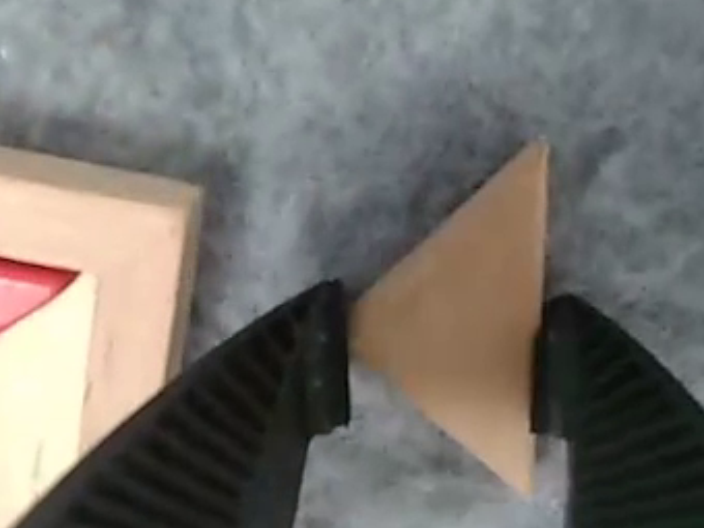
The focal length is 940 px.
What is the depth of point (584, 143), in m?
0.11
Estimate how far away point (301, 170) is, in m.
0.12
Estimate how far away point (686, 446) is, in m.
0.10
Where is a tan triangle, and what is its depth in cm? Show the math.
Pixel: (448, 321)
Endpoints: (355, 307), (539, 318)
Size in the image = sqrt((539 - 355)^2 + (318 - 307)^2) = 184 px
Real size: about 2.3 cm
Depth = focal length * real size / size in the image = 940 * 2.3 / 184 = 11.8 cm
